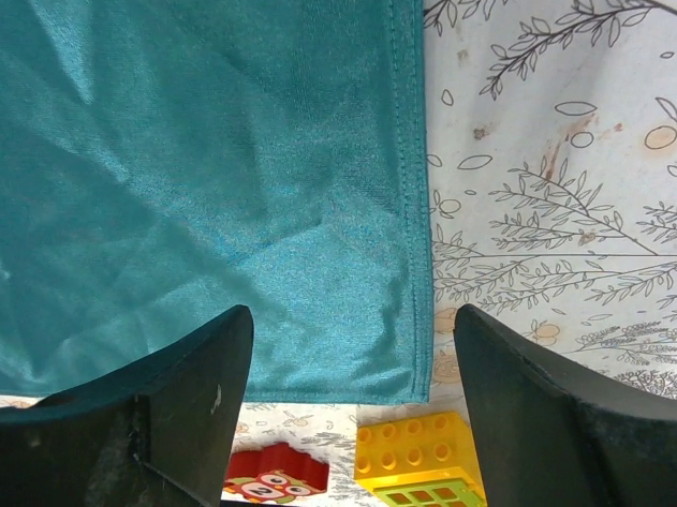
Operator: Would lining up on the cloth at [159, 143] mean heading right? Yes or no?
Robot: no
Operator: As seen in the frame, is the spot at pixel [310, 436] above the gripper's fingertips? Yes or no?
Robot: no
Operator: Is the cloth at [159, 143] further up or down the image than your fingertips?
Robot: up
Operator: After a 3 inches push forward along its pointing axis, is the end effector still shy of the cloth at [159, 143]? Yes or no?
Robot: no
